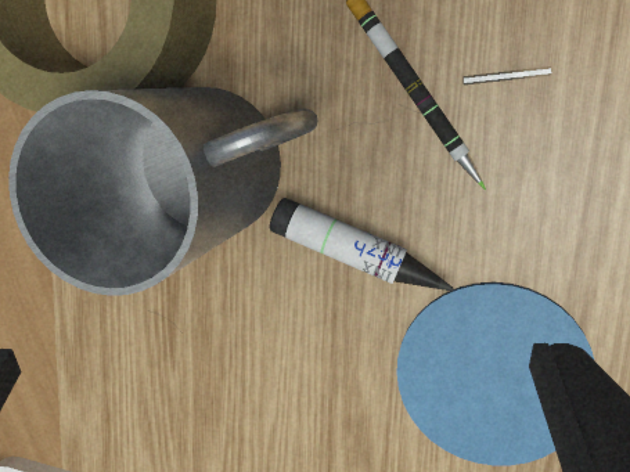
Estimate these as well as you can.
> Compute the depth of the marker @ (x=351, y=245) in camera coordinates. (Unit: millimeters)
324
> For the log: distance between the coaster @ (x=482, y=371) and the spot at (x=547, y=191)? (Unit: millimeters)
96
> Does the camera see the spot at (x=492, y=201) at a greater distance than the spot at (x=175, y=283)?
No.
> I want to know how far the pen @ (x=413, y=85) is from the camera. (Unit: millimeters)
309
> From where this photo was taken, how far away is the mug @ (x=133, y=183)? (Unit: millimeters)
345
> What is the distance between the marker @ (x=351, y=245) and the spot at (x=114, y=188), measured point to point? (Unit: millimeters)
118
